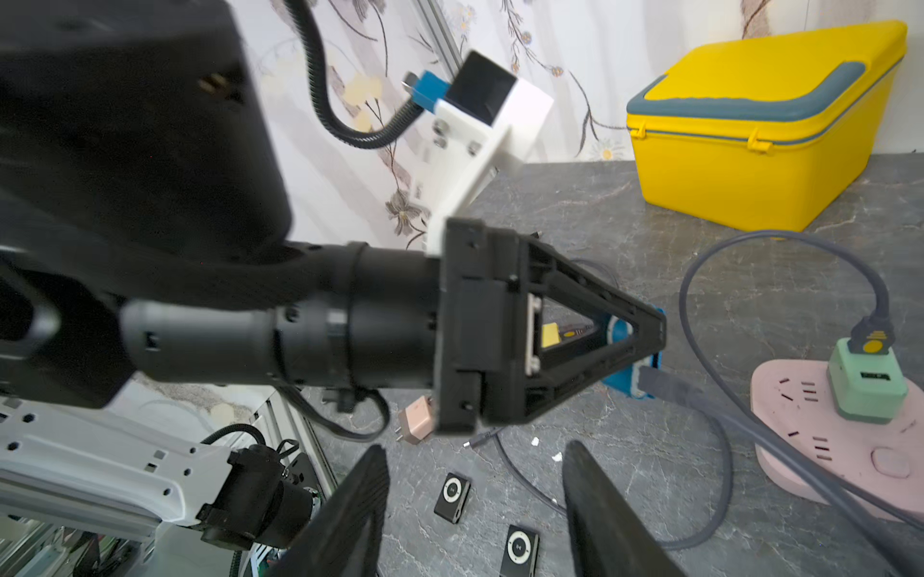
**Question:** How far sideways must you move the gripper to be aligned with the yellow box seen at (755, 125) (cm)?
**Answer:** Right by 28.2 centimetres.

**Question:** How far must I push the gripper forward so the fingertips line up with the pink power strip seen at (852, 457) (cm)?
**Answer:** 9.1 centimetres.

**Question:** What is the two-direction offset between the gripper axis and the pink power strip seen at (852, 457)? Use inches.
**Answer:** Right by 10.5 inches, down by 4.7 inches.

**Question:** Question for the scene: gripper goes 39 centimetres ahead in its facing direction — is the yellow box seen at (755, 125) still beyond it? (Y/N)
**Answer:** N.

